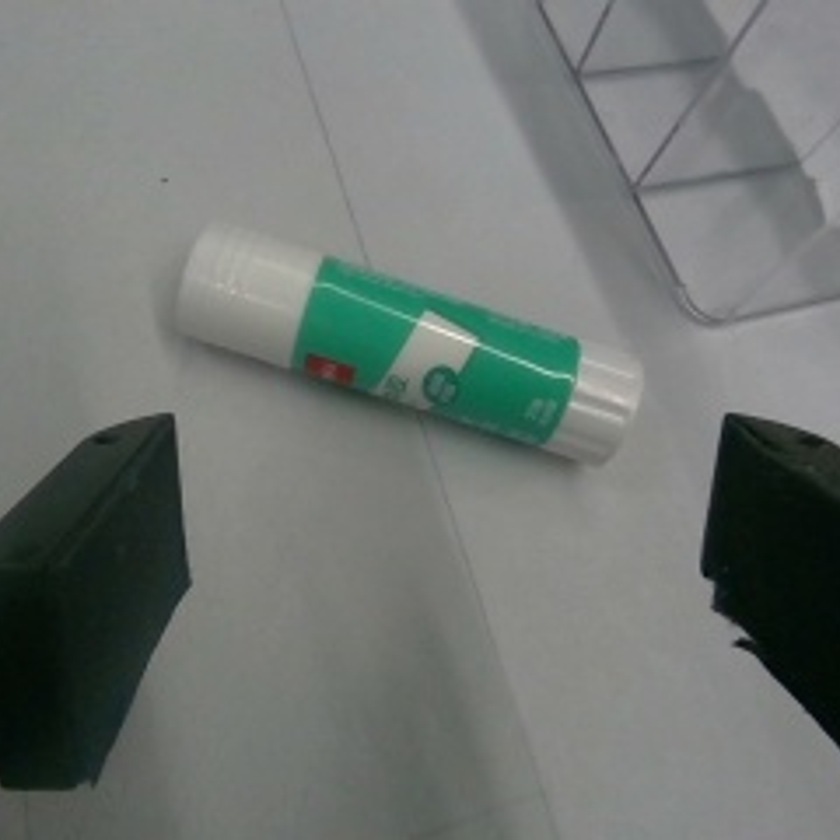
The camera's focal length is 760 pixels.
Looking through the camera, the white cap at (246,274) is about 15 centimeters away.
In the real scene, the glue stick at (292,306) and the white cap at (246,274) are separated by 1 centimeter, point to point.
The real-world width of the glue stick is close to 2 centimeters.
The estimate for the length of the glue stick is 9 centimeters.
